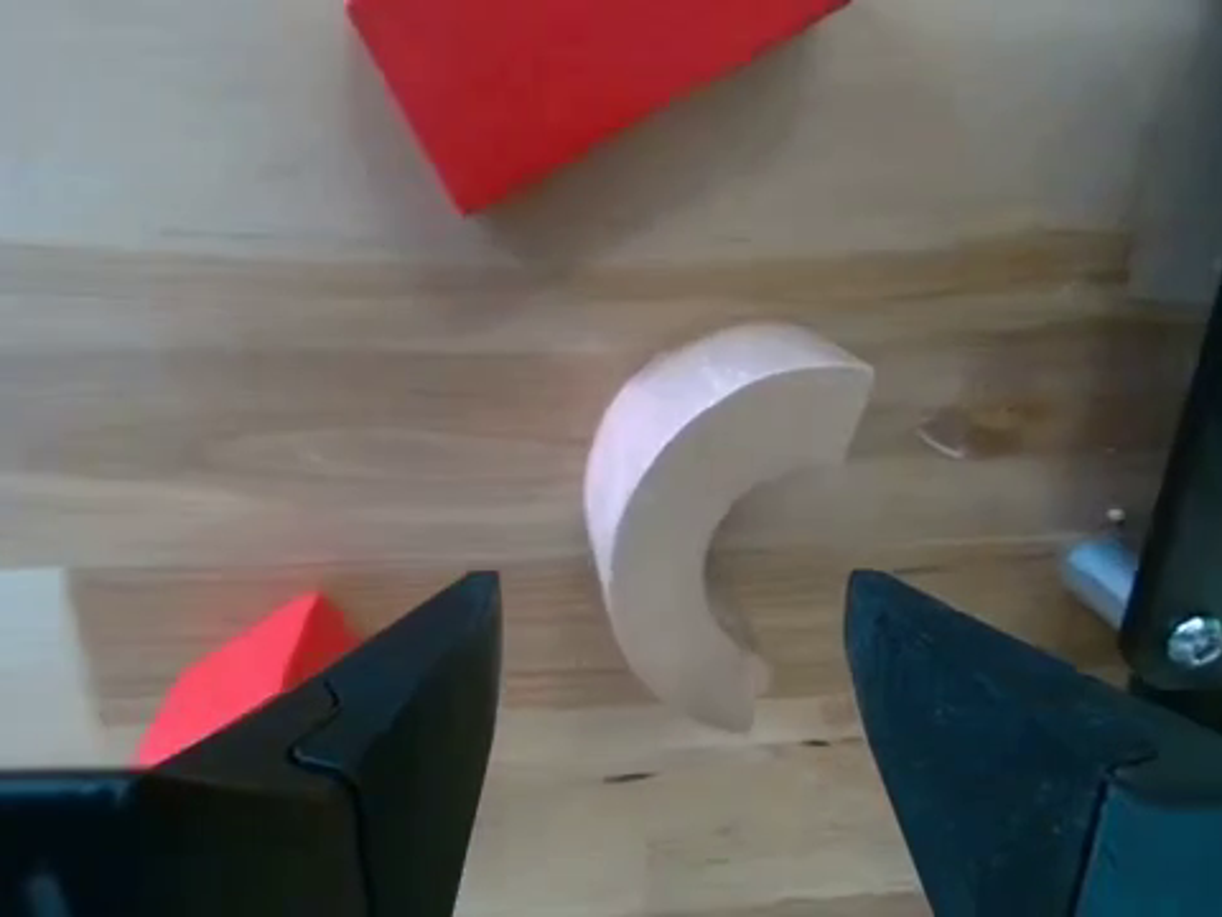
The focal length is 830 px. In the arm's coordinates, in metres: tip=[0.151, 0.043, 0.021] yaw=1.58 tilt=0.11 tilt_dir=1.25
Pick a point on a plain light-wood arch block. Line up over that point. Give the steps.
Plain light-wood arch block: at (714, 518)
Going straight down, the gripper lands at: (660, 531)
Gap right in the picture ≈ 0.008 m
Gap up in the picture ≈ 0.001 m
Picture right, in the arm's axes = (cos(yaw), sin(yaw)) = (cos(1.58), sin(1.58)) = (-0.009, 1.000)
Picture up, in the arm's axes = (-sin(yaw), cos(yaw)) = (-1.000, -0.009)
Move = gap right * picture right + gap up * picture up = 0.008 * (-0.009, 1.000) + 0.001 * (-1.000, -0.009) = (-0.001, 0.008) m
Goal = tip + move = (0.151, 0.043) + (-0.001, 0.008) = (0.150, 0.051) m
Length of the move = sqrt((-0.001)^2 + 0.008^2) = 0.008 m
Lined up before moving (within 0.02 m)? 0.008 < 0.02, so yes
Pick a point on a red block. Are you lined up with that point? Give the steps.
Red block: at (566, 80)
Going straight down, the gripper lands at: (660, 531)
Gap right in the picture ≈ -0.013 m
Gap up in the picture ≈ 0.064 m
Picture right, in the arm's axes = (cos(yaw), sin(yaw)) = (cos(1.58), sin(1.58)) = (-0.009, 1.000)
Picture up, in the arm's axes = (-sin(yaw), cos(yaw)) = (-1.000, -0.009)
Move = gap right * picture right + gap up * picture up = -0.013 * (-0.009, 1.000) + 0.064 * (-1.000, -0.009) = (-0.064, -0.014) m
Goal = tip + move = (0.151, 0.043) + (-0.064, -0.014) = (0.087, 0.029) m
Length of the move = sqrt((-0.064)^2 + (-0.014)^2) = 0.066 m
Lined up (within 0.02 m)? 0.066 >= 0.02, so no
